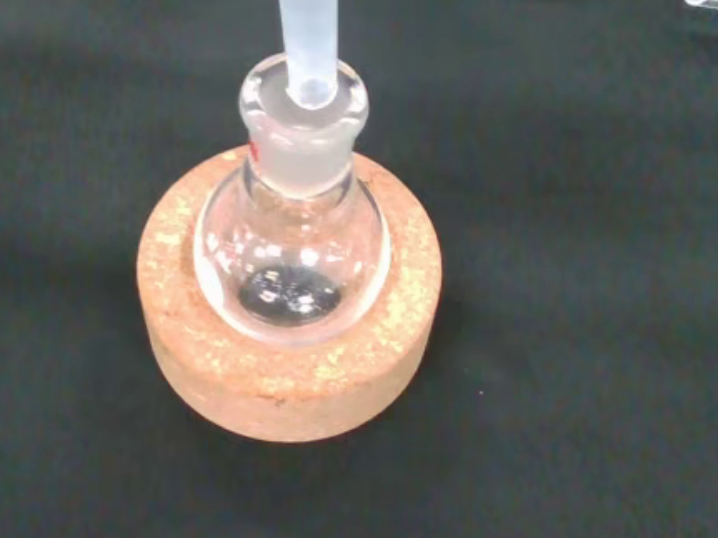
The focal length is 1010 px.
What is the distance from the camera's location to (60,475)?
0.837 ft

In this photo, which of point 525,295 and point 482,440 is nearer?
point 482,440

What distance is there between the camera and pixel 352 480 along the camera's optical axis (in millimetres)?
261

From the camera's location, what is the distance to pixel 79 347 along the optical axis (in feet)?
0.897

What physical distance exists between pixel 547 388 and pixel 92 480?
12.2 centimetres

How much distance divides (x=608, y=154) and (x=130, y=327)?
157 mm

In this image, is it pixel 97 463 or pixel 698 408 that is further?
pixel 698 408

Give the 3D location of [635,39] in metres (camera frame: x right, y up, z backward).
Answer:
(0.093, 0.078, -0.350)

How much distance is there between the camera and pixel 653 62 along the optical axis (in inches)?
13.57

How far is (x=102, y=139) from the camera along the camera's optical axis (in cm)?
31.0

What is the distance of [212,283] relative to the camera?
25.0 cm

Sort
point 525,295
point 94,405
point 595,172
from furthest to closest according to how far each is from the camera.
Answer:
1. point 595,172
2. point 525,295
3. point 94,405

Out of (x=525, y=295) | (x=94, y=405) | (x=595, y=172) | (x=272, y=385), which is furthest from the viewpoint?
(x=595, y=172)

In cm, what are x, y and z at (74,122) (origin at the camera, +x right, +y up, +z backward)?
(-8.8, 4.6, -31.3)

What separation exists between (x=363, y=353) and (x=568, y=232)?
9.0 centimetres

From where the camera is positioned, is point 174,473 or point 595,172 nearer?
point 174,473

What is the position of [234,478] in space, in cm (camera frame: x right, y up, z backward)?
(-3.2, -5.4, -25.9)

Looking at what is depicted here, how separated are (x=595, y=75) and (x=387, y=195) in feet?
0.353

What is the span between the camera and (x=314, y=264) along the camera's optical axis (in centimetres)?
24.6

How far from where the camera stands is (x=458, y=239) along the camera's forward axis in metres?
0.302

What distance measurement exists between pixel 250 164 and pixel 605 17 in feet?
0.579

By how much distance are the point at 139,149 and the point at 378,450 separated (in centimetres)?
11.9

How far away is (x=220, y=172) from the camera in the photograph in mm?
269
